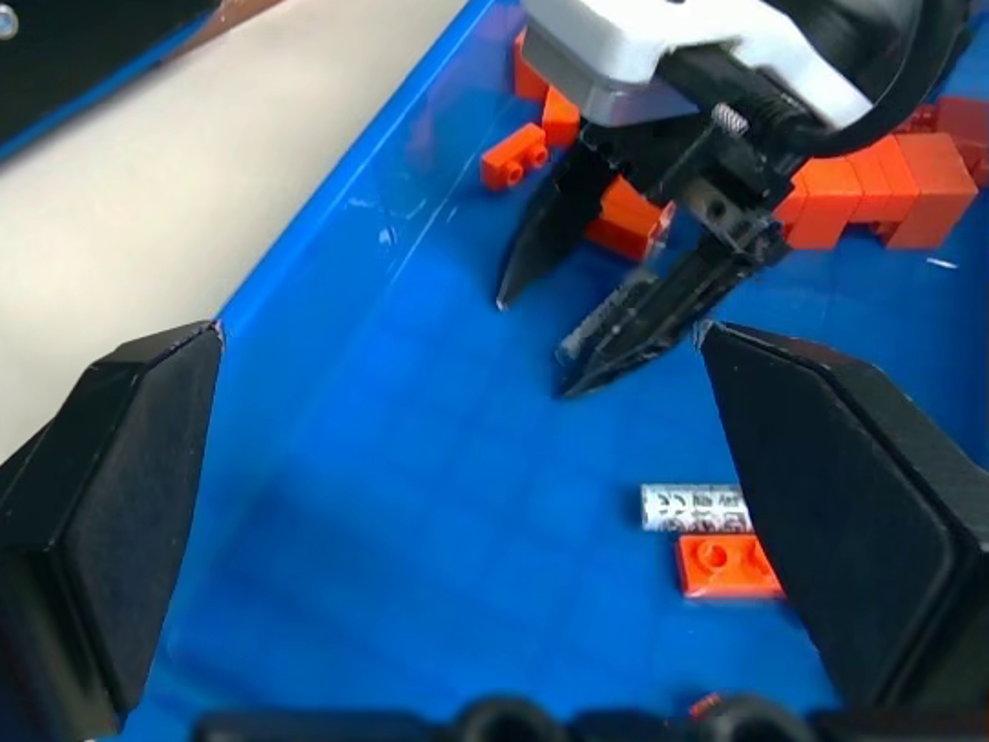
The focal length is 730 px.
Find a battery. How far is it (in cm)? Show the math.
Position in the image: (670, 507)
Opposite edges: (696, 530), (697, 485)
Size in the image = sqrt((697 - 696)**2 + (530 - 485)**2) = 45 px
Physical size ~ 1.3 cm
Depth = focal length * physical size / size in the image = 730 * 1.3 / 45 = 21.1 cm
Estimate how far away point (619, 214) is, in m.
0.259
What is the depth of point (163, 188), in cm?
32.1
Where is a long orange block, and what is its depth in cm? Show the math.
Position in the image: (935, 161)
Opposite edges: (924, 248), (940, 134)
Size in the image = sqrt((940 - 924)**2 + (248 - 134)**2) = 115 px
Physical size ~ 3.9 cm
Depth = focal length * physical size / size in the image = 730 * 3.9 / 115 = 24.8 cm
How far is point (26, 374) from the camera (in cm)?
26.4
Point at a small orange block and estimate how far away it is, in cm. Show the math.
Position in the image: (719, 564)
Opposite edges: (730, 535), (730, 597)
Size in the image = 597 - 535 = 62 px
Physical size ~ 1.6 cm
Depth = focal length * physical size / size in the image = 730 * 1.6 / 62 = 18.8 cm
